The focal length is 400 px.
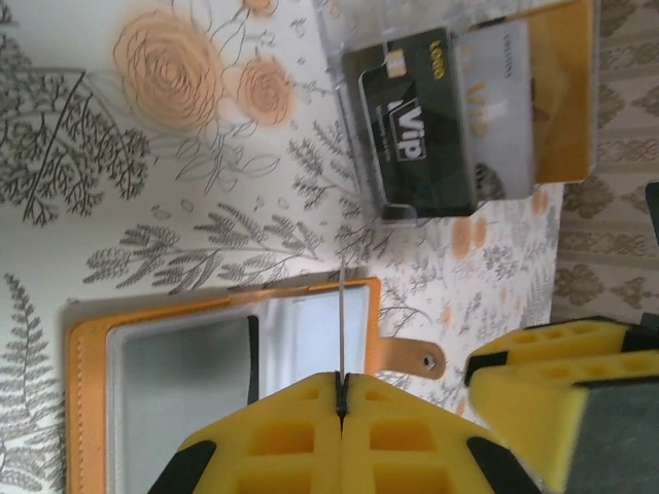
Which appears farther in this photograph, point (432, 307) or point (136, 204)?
point (432, 307)

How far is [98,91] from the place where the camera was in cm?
12.4

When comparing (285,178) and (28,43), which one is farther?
(285,178)

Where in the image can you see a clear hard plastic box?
(350, 62)

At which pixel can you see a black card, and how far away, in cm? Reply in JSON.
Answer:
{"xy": [417, 124], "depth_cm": 20.0}

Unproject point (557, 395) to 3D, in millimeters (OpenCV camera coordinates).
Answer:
(69, 45, 122)

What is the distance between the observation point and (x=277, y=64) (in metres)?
0.175

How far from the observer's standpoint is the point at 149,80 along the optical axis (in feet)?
0.445

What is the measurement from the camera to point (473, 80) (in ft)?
0.643

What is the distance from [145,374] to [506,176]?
190 mm

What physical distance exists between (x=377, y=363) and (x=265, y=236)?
11.6 cm

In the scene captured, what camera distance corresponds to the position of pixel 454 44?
180 mm

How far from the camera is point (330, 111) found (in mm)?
203

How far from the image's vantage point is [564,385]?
0.125 metres

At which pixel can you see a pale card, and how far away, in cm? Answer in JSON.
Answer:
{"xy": [504, 94], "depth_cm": 19.3}

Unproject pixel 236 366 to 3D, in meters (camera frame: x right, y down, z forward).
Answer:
(-0.039, 0.048, 0.160)

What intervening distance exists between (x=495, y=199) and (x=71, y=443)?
214 mm

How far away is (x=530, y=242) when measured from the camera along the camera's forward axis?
491 millimetres

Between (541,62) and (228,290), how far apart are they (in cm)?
18.6

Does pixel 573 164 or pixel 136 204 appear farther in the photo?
pixel 573 164

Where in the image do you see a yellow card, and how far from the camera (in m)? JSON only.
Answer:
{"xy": [564, 94], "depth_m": 0.199}
